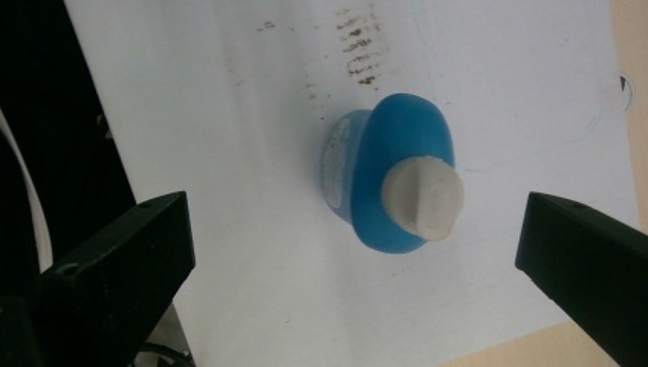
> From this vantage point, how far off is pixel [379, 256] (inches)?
13.2in.
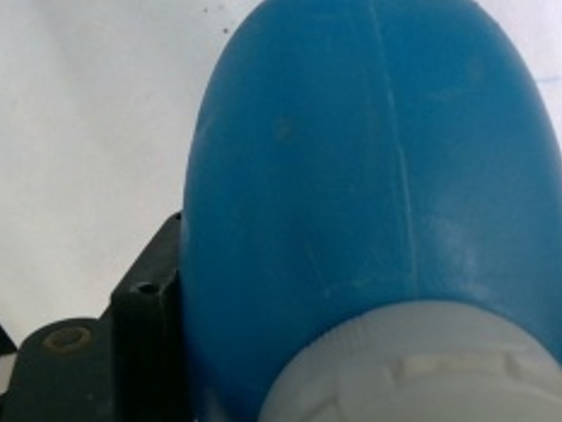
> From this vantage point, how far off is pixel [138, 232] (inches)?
11.2in.
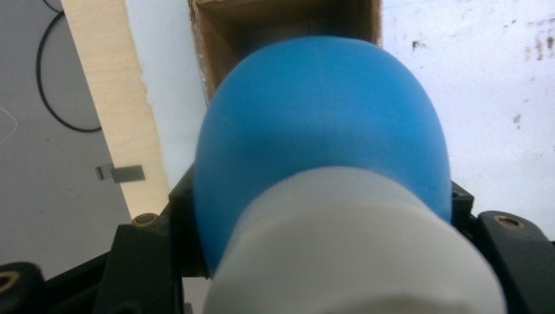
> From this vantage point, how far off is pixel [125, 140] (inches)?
14.6in.
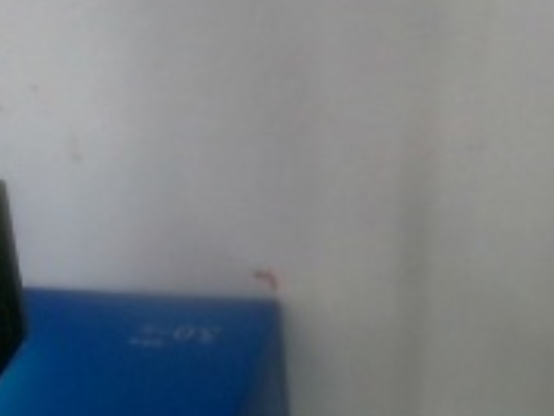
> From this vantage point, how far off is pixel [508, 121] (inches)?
9.5in.
